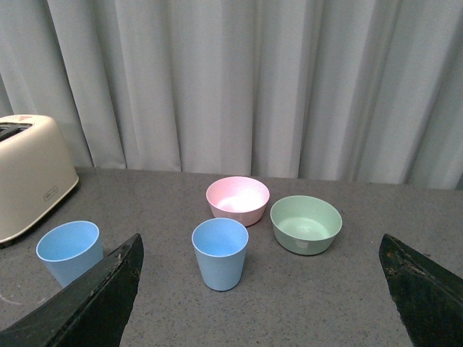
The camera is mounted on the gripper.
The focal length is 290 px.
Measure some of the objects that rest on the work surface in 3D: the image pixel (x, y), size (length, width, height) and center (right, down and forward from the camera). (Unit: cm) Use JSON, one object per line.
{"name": "blue plastic cup", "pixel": [220, 243], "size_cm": [7.6, 7.5, 8.3], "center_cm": [-1.7, 12.0, 41.3]}

